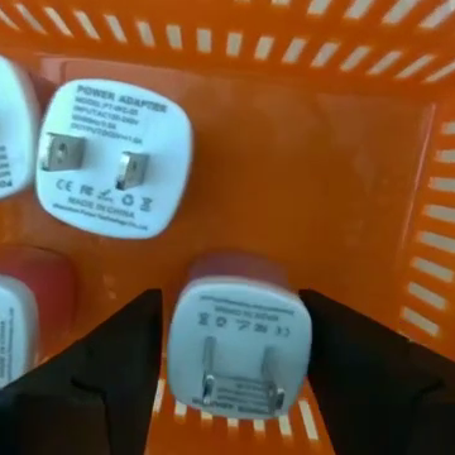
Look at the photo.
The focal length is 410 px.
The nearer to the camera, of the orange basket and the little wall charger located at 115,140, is the little wall charger.
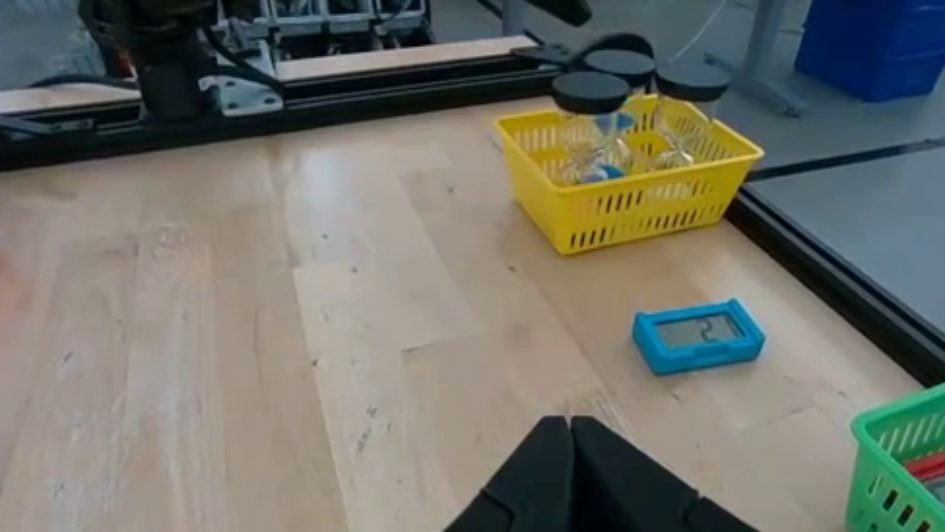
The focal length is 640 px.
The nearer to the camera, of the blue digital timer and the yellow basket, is the blue digital timer.
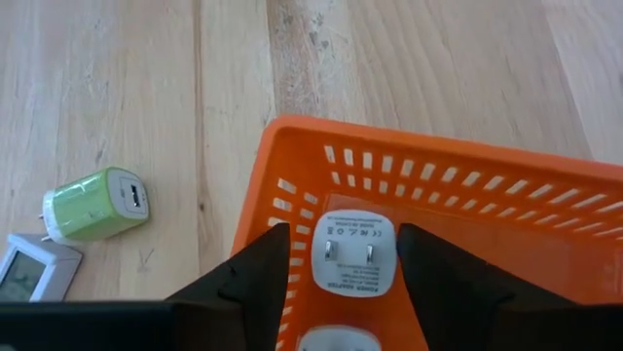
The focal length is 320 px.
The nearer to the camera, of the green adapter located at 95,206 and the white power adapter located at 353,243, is the white power adapter.
